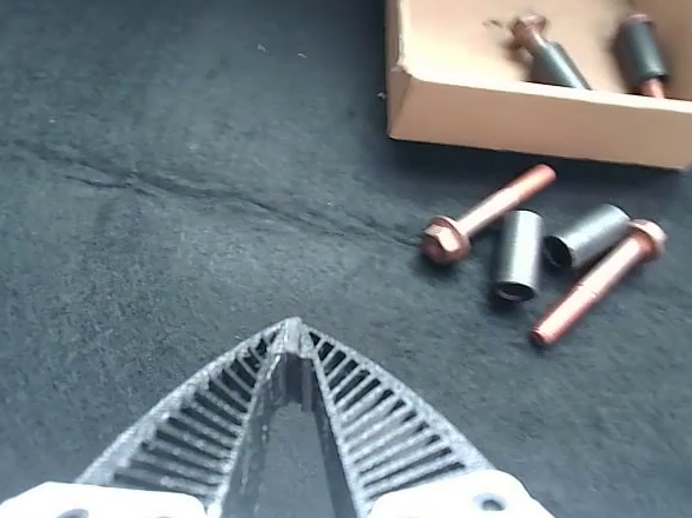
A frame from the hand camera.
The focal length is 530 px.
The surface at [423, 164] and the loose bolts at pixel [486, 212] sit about 4 centimeters from each other.
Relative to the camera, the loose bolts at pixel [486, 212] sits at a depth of 22 centimeters.
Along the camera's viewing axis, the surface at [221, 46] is 25 centimeters out.
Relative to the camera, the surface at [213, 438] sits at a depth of 9 centimeters.
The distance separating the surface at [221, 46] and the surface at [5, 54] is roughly 9 centimeters.
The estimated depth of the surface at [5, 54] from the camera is 23 centimeters.
